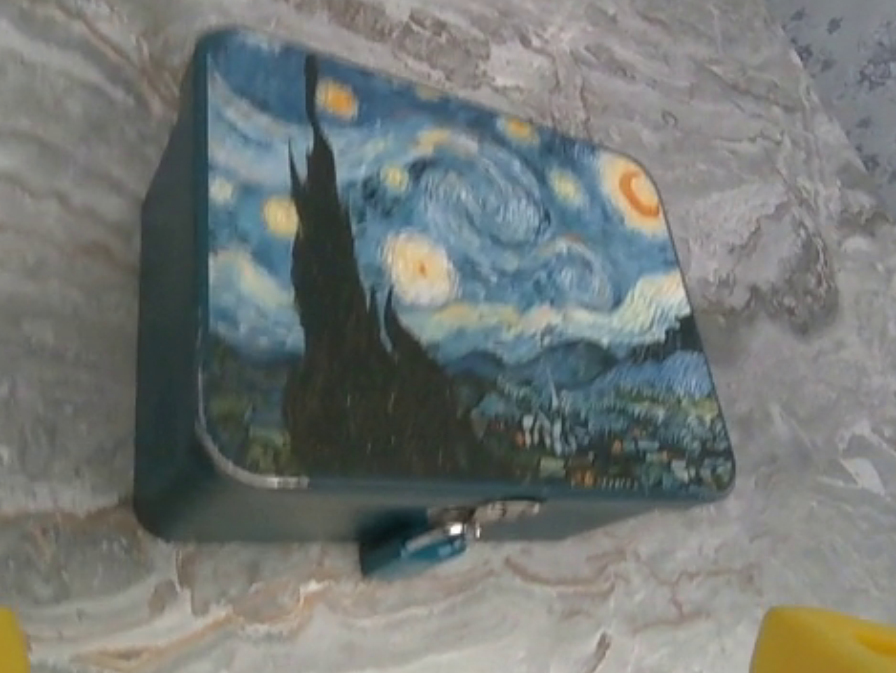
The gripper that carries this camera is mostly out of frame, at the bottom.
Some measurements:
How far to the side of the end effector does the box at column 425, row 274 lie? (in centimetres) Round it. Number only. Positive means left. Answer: -1
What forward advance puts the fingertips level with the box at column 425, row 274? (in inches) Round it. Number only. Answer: 5
